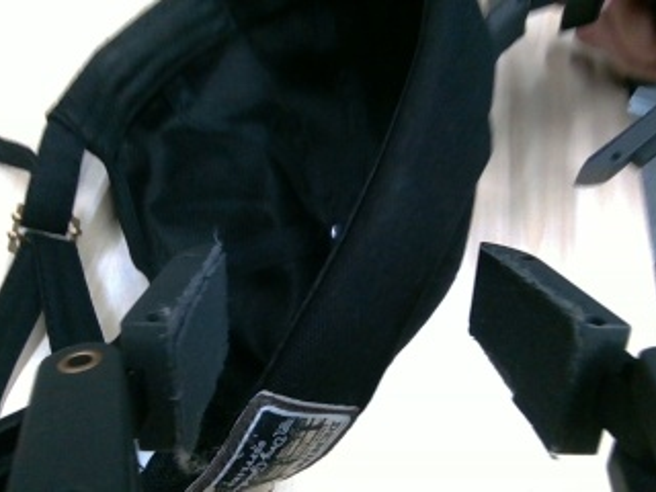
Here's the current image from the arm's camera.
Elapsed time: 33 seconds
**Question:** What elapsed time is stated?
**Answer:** 33 seconds

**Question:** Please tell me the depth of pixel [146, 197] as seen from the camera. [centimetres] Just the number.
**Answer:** 20.6

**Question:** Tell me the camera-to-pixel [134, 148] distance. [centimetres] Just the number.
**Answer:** 21.0

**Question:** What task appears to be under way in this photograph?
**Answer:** Handling a black fabric bag

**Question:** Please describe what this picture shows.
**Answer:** A black fabric item resembling a bag, with a strap, metal hardware and a sewn-on label, lies on a pale surface between the open dark jaws of a gripper.

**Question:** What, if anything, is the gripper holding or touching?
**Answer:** The gripper's jaws are open on either side of the black fabric edge, and no firm grasp is evident.

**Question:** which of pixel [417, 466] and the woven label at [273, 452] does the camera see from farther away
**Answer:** pixel [417, 466]

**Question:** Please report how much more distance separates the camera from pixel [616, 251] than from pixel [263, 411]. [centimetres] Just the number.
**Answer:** 15.4

